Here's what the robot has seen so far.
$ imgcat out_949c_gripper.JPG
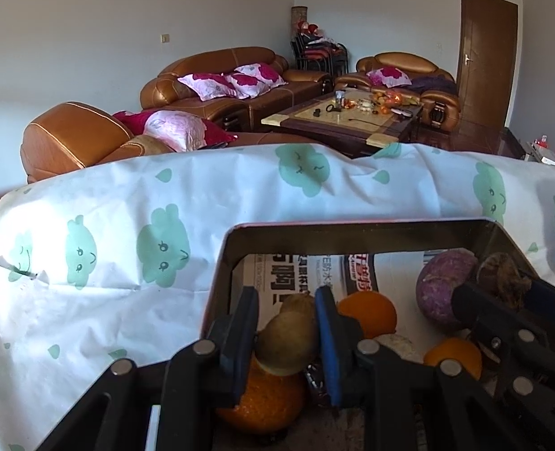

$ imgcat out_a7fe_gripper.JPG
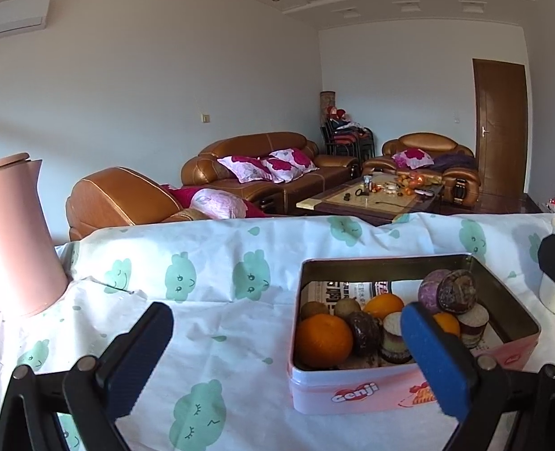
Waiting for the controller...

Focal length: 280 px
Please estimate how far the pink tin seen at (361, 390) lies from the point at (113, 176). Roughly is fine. 140 cm
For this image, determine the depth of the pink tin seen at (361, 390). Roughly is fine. 14 cm
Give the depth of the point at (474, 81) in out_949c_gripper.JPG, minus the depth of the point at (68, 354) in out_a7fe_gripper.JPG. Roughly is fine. 264 cm
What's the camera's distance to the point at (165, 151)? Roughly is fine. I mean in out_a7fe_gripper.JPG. 245 cm
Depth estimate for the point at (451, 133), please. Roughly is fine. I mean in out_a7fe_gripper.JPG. 341 cm
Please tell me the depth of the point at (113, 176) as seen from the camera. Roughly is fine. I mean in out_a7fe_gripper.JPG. 118 cm
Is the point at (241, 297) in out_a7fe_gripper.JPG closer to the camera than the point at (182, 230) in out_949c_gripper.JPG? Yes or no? No
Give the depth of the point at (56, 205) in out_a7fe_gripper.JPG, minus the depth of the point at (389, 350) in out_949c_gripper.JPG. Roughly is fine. 162 cm
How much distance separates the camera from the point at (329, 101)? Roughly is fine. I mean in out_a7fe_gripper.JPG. 434 cm
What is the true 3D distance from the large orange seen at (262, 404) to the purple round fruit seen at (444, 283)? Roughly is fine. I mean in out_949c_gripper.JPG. 11 cm
